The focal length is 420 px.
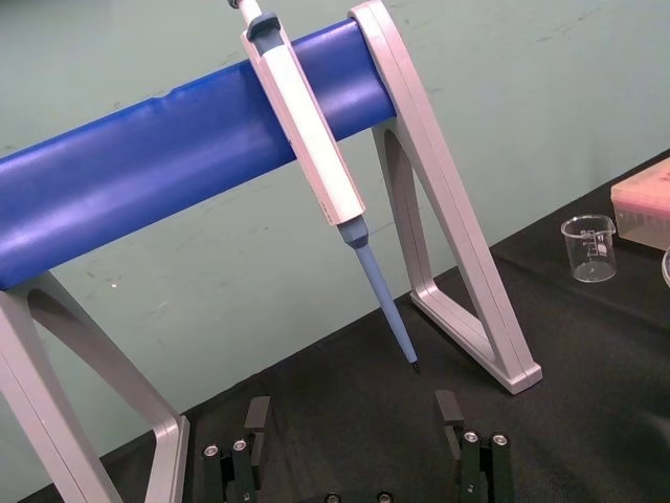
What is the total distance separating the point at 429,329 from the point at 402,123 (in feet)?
0.616

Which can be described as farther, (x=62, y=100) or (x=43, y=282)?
(x=62, y=100)

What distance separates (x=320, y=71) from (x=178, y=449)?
32.3 centimetres

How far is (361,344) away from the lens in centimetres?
39.2

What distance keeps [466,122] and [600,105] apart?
11.55 inches

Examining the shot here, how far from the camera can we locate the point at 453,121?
0.712m

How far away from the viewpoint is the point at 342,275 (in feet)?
2.350

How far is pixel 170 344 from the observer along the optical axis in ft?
2.209

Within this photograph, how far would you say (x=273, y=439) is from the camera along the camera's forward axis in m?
0.327

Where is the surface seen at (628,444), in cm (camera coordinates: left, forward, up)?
(-15.1, 21.5, -10.1)

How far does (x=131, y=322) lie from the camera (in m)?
0.649

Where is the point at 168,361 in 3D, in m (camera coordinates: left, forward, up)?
(0.280, 0.680, -0.180)

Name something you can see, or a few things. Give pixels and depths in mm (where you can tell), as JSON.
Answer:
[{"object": "blue-barred grey stand", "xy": [439, 210]}, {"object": "white-and-blue pipette", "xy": [315, 147], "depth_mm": 230}]

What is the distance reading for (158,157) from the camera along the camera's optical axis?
10.03 inches

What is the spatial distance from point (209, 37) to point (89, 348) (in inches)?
17.97

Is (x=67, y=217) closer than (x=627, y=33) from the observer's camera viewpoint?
Yes

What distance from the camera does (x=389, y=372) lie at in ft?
1.120

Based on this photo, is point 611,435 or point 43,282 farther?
point 43,282
